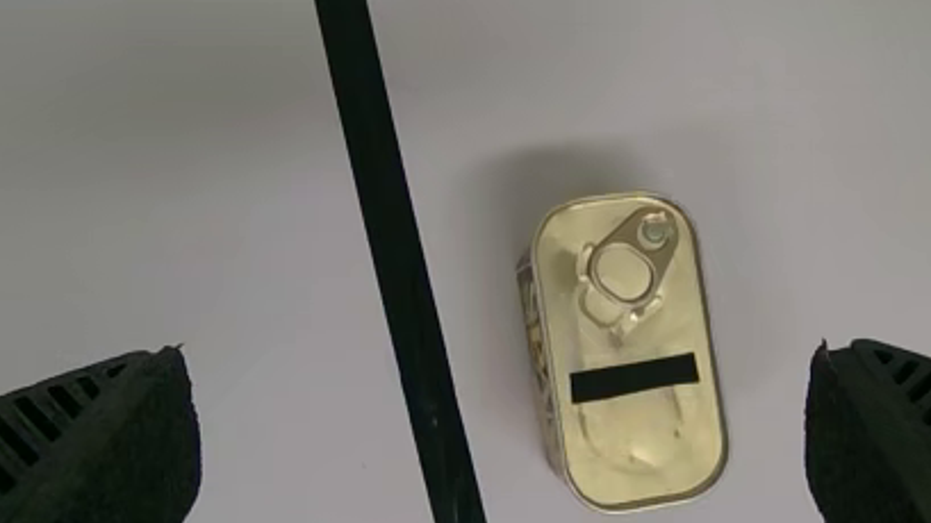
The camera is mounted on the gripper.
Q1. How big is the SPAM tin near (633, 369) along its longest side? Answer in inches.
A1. 4.0

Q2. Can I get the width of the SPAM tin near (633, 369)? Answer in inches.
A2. 2.3

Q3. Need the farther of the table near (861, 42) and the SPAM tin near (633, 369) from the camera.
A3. table

